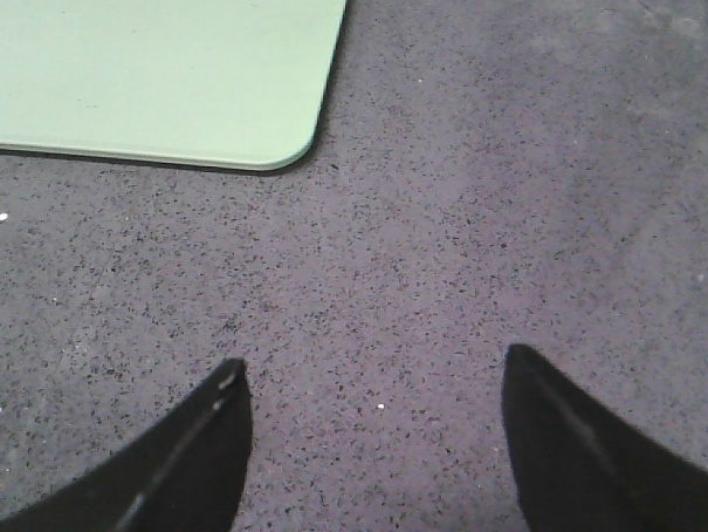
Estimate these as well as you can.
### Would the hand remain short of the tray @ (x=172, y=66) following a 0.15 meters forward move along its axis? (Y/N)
Y

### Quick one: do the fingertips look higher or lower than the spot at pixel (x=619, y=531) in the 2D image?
higher

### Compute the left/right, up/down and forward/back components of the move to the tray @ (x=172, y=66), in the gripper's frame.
left 0.161 meters, up 0.037 meters, forward 0.374 meters

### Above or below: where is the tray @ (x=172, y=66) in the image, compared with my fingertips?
above

